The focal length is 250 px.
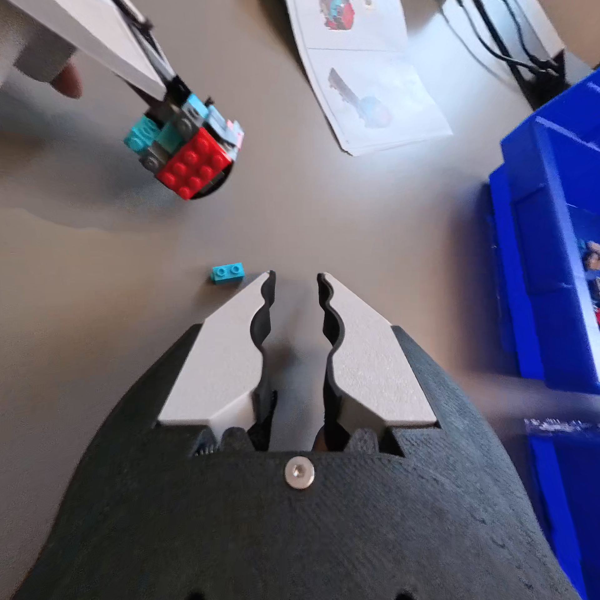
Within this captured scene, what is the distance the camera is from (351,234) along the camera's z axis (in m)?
0.18

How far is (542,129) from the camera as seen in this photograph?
19.0cm

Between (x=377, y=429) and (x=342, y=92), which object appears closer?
(x=377, y=429)

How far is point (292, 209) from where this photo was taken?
0.566 feet

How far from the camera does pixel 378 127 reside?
217 millimetres

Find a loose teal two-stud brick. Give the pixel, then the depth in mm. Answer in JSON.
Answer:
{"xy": [227, 272], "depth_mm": 141}

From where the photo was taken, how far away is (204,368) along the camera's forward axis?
0.251 feet

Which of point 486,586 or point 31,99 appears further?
point 31,99

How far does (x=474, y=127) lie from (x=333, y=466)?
1.126 feet

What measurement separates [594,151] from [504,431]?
0.792 ft

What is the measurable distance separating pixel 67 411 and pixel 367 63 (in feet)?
1.09

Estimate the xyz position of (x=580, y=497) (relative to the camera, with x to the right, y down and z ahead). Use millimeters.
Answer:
(156, 110, 140)

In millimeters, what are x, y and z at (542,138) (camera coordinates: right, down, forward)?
(181, -120, 188)

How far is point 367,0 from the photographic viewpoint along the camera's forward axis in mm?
229

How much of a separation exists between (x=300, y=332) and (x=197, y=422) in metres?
0.09

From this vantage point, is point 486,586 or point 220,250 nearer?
point 486,586

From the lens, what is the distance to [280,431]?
0.444ft

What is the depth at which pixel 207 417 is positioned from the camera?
0.06m
